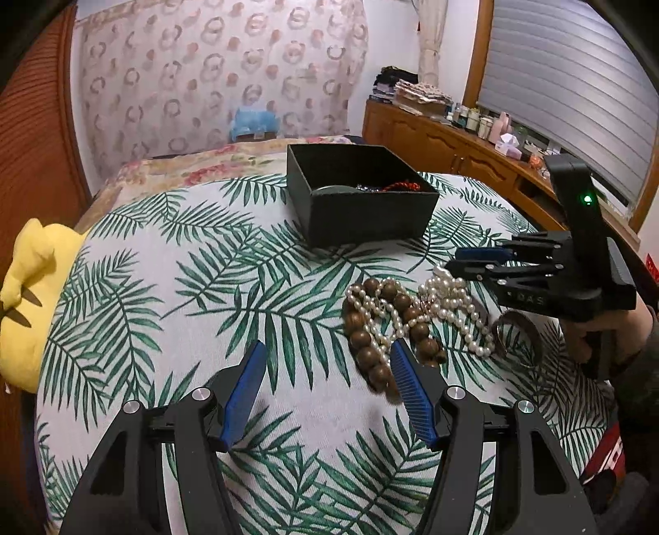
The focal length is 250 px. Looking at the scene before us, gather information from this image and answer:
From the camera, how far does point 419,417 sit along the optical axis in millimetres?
75

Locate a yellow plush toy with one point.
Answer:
(24, 296)

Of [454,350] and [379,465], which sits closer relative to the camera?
[379,465]

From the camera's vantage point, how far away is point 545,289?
12.6cm

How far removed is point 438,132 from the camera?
1317 mm

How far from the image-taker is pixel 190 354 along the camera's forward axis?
0.485 ft

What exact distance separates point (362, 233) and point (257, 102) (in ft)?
6.565

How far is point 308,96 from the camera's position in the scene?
65.41 inches

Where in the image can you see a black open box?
(363, 205)

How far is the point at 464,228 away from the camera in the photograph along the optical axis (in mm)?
290

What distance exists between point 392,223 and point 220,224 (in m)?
0.173

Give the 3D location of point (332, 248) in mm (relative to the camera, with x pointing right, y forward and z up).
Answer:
(3, 232, 29)

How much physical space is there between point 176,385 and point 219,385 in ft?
0.273

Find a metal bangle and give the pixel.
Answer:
(519,337)

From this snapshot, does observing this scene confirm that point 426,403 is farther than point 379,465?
No

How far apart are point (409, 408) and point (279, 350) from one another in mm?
98

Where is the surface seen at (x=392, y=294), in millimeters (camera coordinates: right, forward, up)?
(48, 190, -11)

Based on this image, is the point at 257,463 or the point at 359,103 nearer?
the point at 257,463

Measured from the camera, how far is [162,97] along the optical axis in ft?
3.902

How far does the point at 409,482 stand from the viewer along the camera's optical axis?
4.25 inches

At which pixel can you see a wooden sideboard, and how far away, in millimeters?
(453, 152), 1267 millimeters
